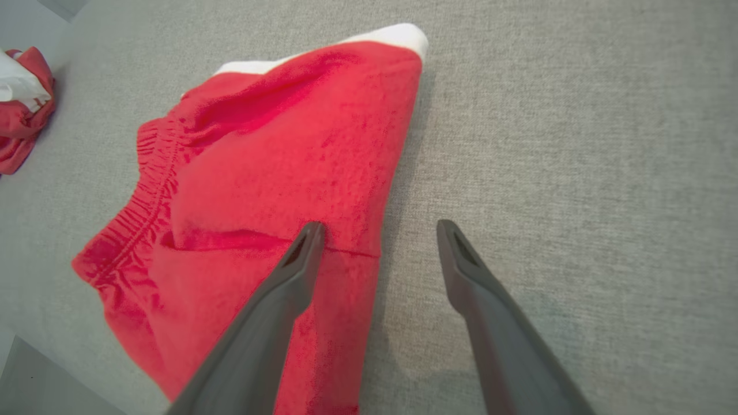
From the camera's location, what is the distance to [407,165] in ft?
0.447

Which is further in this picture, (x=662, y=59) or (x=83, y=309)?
(x=83, y=309)

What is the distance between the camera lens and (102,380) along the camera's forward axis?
18.2cm

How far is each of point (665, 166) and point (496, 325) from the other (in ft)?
0.334

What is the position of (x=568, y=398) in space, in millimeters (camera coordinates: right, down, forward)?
(38, 36, 51)

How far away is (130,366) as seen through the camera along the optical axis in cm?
17.4

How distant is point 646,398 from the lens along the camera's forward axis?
0.306 ft

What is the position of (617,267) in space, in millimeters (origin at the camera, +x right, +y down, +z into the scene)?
(93, 23, 103)

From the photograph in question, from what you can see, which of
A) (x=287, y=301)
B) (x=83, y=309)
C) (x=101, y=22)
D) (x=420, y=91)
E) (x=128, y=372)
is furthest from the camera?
(x=101, y=22)

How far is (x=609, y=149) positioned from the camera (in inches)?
4.40

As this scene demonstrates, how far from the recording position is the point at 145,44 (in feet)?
0.825

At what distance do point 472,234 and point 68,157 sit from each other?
347 millimetres

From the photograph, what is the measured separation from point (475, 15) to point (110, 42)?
0.362 metres

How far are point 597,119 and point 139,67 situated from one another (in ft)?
1.094

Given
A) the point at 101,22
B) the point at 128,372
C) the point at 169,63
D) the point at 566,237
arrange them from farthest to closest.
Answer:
the point at 101,22, the point at 169,63, the point at 128,372, the point at 566,237

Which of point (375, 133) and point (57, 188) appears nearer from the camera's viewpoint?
point (375, 133)

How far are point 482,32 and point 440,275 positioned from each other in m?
0.123

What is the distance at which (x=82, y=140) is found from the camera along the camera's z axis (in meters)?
0.245

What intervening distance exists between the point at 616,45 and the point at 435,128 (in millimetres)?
87

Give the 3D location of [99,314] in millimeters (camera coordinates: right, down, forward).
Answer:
(-187, 76, 191)

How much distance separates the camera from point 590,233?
108mm

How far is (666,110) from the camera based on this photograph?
109 mm

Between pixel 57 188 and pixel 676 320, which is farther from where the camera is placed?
pixel 57 188
